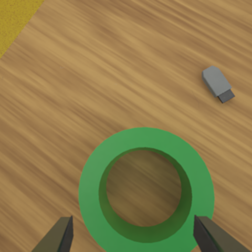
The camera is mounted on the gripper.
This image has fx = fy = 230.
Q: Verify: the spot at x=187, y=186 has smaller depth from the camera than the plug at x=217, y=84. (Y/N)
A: Y.
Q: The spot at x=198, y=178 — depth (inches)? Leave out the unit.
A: 7.5
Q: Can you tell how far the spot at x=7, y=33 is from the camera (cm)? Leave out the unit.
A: 129.8
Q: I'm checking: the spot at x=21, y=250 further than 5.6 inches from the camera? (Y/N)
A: Y.
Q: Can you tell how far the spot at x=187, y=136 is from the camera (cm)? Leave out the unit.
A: 24.4
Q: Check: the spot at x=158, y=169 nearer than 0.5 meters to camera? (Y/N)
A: Y.
